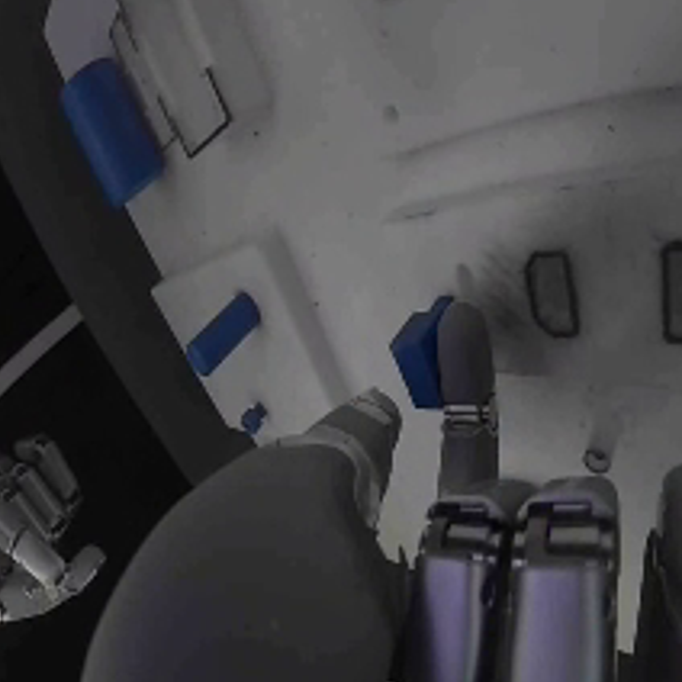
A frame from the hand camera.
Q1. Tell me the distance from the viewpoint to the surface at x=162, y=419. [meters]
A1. 0.594 m.

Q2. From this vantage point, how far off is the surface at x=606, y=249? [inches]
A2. 4.0 in.

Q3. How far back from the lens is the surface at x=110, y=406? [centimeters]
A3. 145.5 cm.

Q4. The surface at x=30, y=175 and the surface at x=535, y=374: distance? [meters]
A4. 0.567 m.

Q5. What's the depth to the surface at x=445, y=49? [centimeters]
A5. 10.5 cm.

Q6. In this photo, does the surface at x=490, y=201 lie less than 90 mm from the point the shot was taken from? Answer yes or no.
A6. No.

